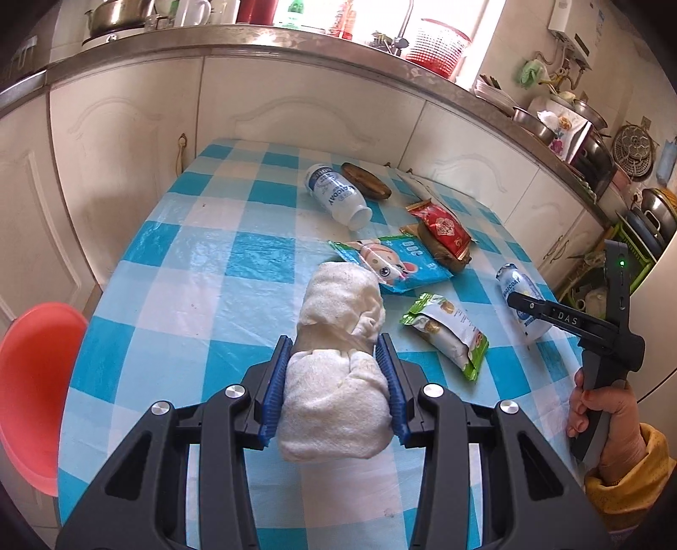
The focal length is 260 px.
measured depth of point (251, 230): 23.3 cm
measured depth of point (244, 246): 21.6 cm
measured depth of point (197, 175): 28.0 cm
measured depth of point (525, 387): 18.5 cm
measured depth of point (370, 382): 8.9 cm
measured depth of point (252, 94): 34.3 cm
